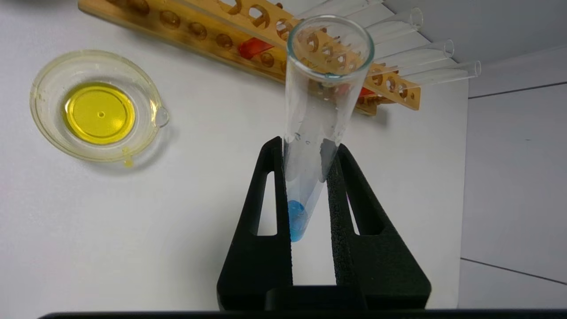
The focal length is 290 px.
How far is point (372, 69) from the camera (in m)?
0.353
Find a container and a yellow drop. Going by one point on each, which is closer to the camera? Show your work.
Container: at (40, 119), depth ≈ 23.5 cm
Yellow drop: at (128, 162), depth ≈ 27.5 cm
Compare the depths: 23.5 < 27.5
Closer: container
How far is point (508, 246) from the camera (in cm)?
62.3
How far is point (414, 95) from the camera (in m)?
0.412
